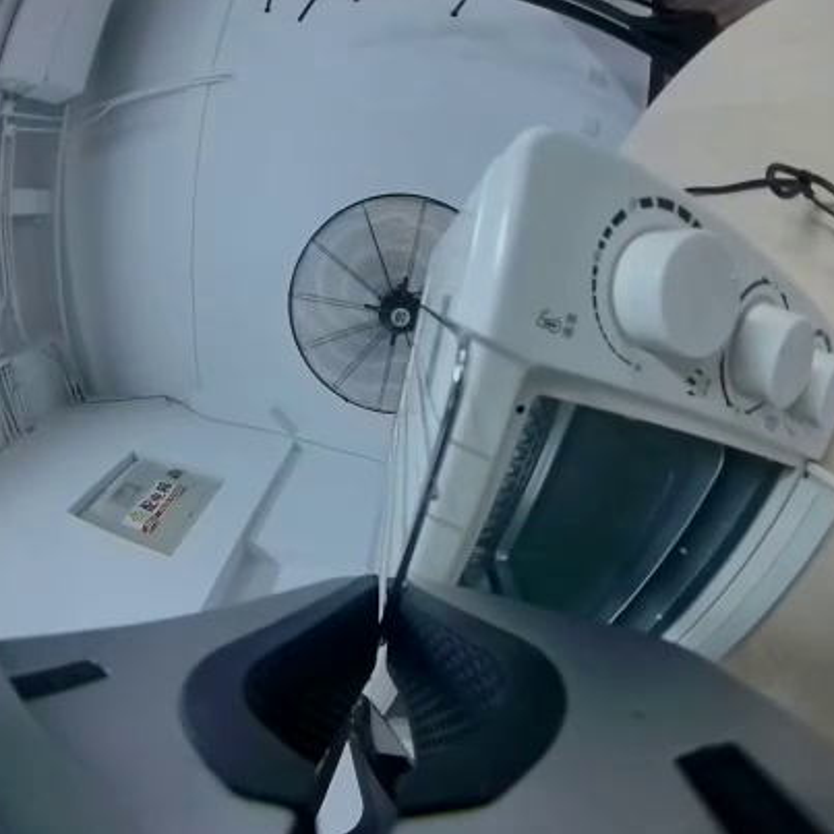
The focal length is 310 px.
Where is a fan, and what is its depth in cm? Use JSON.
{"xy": [361, 276], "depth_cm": 100.1}
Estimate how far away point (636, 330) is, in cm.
7.3
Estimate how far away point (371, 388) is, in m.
1.163
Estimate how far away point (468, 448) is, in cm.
11.1
